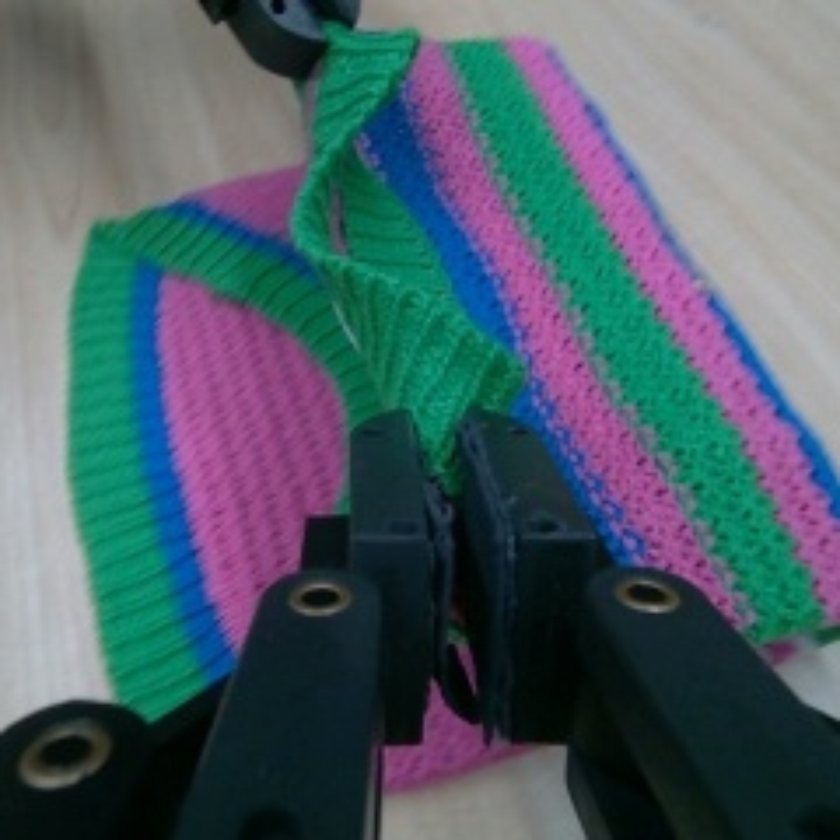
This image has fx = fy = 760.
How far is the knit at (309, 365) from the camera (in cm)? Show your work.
Real size: about 15.9 cm
Edge pixels: (73, 391), (734, 320)
Size in the image = sqrt((734 - 73)^2 + (391 - 320)^2) = 665 px
Distance = focal length * real size / size in the image = 760 * 15.9 / 665 = 18.2 cm
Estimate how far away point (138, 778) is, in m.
0.053
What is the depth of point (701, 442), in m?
0.157
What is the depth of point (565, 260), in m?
0.186
